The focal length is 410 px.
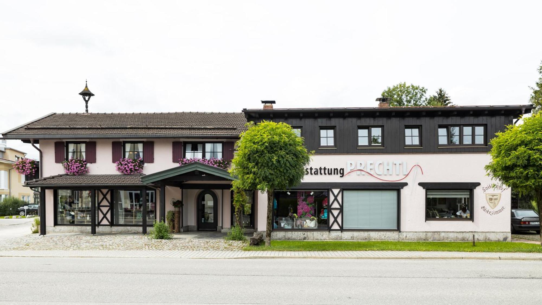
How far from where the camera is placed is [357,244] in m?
16.8

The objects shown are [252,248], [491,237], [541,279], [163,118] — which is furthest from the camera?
[163,118]

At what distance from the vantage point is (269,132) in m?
15.2

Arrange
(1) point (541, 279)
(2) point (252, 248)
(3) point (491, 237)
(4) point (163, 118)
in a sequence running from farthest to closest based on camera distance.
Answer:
(4) point (163, 118) > (3) point (491, 237) > (2) point (252, 248) > (1) point (541, 279)

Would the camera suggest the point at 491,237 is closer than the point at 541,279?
No

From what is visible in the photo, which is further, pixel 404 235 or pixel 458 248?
pixel 404 235

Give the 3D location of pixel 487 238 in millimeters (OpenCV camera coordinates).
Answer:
(9757, 3869, 18500)

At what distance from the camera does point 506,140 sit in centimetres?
1498

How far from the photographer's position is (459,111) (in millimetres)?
18438

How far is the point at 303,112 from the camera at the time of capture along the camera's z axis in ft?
61.6

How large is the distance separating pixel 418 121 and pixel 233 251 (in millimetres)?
10277

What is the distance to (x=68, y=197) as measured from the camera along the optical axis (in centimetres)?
2173

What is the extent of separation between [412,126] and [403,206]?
369 cm

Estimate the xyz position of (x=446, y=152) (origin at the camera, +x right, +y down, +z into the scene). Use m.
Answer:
(7.98, 0.00, 18.69)

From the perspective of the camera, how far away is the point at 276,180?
14938 mm

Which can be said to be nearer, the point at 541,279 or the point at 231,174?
the point at 541,279

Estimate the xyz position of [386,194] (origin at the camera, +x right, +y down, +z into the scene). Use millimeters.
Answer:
(5338, 1949, 19062)

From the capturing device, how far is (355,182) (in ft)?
62.2

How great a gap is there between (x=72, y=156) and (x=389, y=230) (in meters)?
16.6

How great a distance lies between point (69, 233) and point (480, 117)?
820 inches

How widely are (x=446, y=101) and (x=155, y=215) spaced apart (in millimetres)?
40210

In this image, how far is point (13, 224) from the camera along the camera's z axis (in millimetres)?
30891

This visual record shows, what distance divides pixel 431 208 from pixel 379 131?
424 centimetres
